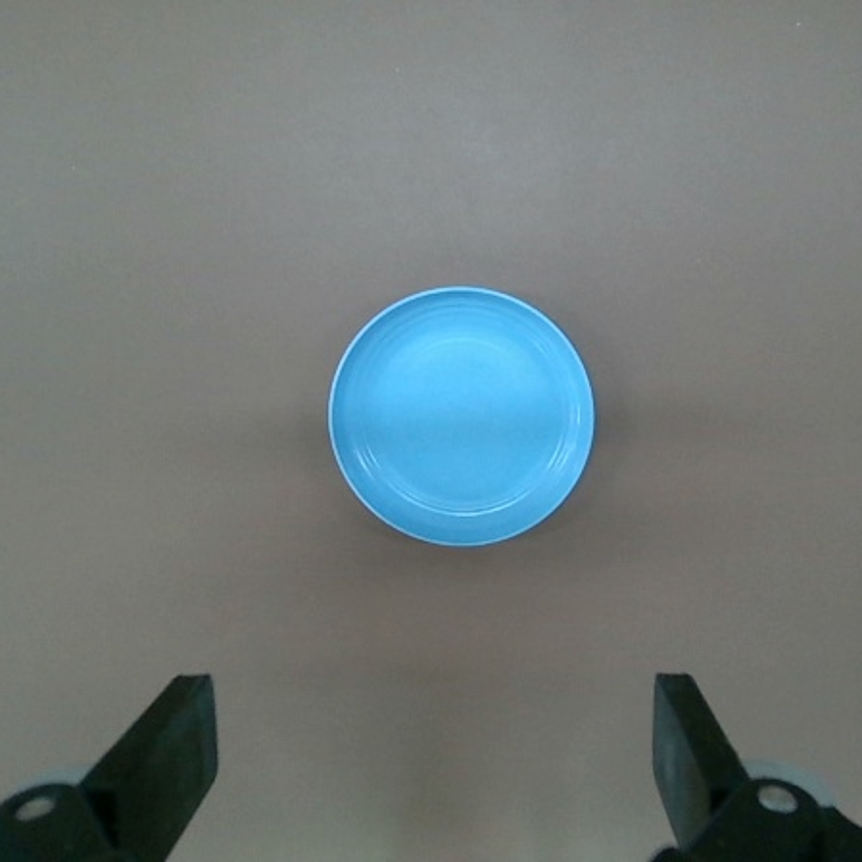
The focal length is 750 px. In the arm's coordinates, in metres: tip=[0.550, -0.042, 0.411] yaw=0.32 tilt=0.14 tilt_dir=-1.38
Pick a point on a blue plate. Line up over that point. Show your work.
Blue plate: at (463, 396)
Where the gripper would land: (479, 371)
Offset right in the picture ≈ -0.013 m
Offset up in the picture ≈ -0.019 m
Picture right, in the arm's axes = (cos(yaw), sin(yaw)) = (cos(0.32), sin(0.32)) = (0.949, 0.315)
Picture up, in the arm's axes = (-sin(yaw), cos(yaw)) = (-0.315, 0.949)
Move = offset right · picture right + offset up · picture up = -0.013 · (0.949, 0.315) + (-0.019) · (-0.315, 0.949) = (-0.006, -0.022) m
New position = tip + move = (0.550, -0.042) + (-0.006, -0.022) = (0.544, -0.064) m
Distance to move = √((-0.006)² + (-0.022)²) = 0.023 m
Lined up before the move (within 0.02 m)? 0.023 ≥ 0.02, so no
